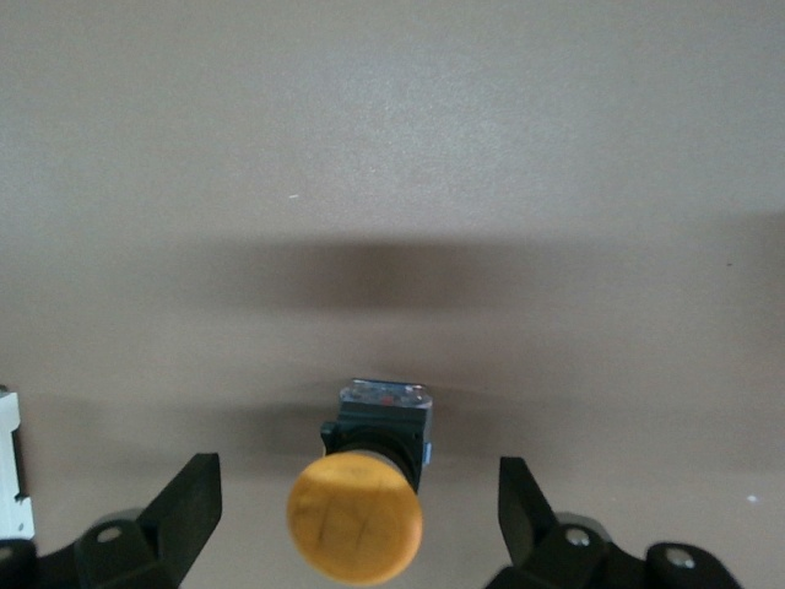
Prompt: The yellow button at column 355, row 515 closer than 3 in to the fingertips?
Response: yes

